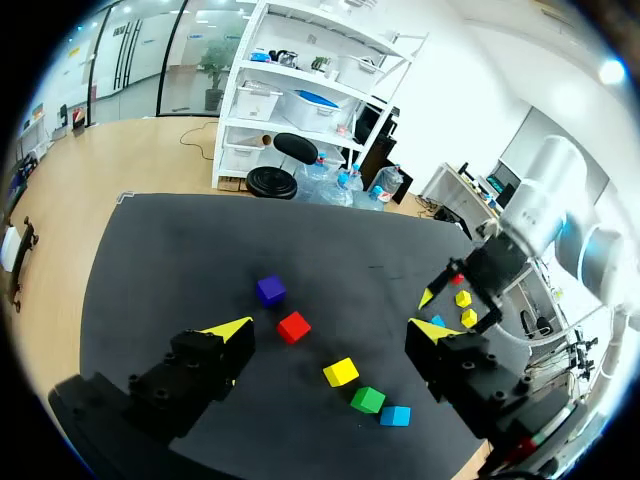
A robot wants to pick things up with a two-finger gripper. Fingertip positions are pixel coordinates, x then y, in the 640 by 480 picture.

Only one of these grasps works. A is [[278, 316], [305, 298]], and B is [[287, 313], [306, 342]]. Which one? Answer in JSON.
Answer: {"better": "B", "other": "slips"}

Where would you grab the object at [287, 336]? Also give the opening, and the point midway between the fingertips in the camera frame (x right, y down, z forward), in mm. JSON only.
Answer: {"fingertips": [[279, 316], [304, 345]], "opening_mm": 53, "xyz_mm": [-51, 116, 264]}

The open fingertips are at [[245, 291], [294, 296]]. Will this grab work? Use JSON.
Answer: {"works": true}

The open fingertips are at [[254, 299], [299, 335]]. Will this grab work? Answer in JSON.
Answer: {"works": false, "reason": "slips"}

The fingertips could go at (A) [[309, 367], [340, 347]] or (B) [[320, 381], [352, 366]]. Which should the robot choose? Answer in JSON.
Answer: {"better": "B", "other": "slips"}

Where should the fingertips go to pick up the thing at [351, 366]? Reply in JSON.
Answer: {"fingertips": [[315, 386], [358, 363]]}

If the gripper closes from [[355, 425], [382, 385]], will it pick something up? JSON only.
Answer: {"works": true}

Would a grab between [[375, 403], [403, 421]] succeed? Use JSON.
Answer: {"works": false, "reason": "finger_hits_object"}

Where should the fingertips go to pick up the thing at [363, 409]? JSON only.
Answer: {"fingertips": [[347, 388], [379, 411]]}

